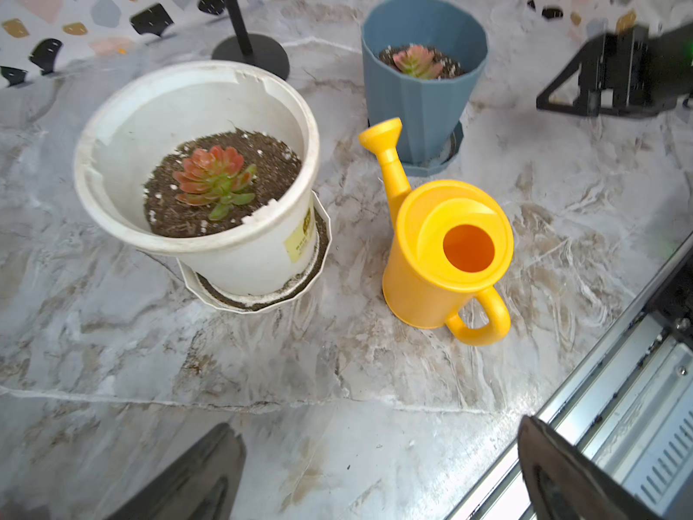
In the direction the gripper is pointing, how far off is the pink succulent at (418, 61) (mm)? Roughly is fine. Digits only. 324
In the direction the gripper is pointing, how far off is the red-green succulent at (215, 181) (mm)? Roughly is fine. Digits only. 181
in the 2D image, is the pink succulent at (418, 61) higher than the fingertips yes
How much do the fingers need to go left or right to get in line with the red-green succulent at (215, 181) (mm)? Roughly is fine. left 135
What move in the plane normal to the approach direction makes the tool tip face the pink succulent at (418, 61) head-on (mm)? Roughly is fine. right 43 and up 137
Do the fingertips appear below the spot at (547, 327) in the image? yes
